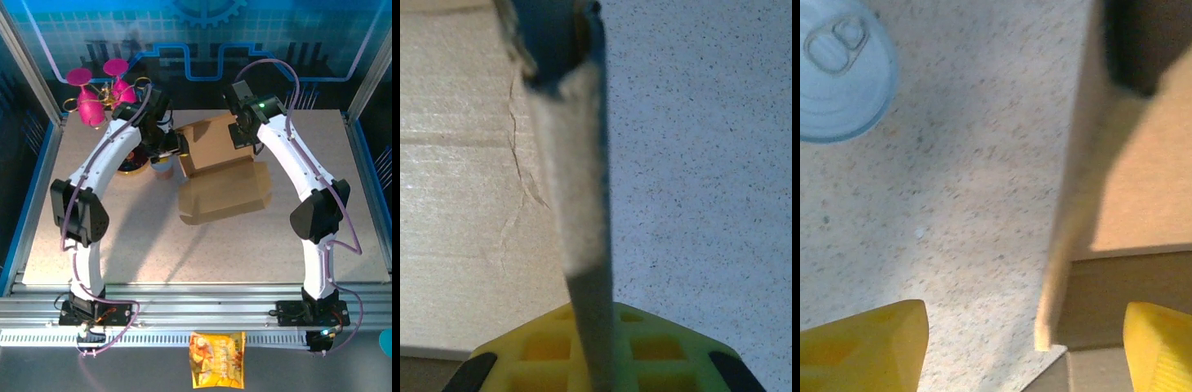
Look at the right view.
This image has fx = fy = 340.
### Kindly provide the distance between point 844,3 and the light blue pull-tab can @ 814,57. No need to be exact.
3 centimetres.

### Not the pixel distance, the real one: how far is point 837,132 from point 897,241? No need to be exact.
11 centimetres.

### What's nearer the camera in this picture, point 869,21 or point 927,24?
Point 869,21.

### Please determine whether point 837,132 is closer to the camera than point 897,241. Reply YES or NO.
YES.

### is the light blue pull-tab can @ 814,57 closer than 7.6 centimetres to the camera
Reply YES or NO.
NO.

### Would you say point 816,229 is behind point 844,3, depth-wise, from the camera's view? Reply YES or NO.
YES.

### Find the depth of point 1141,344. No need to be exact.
8 centimetres.

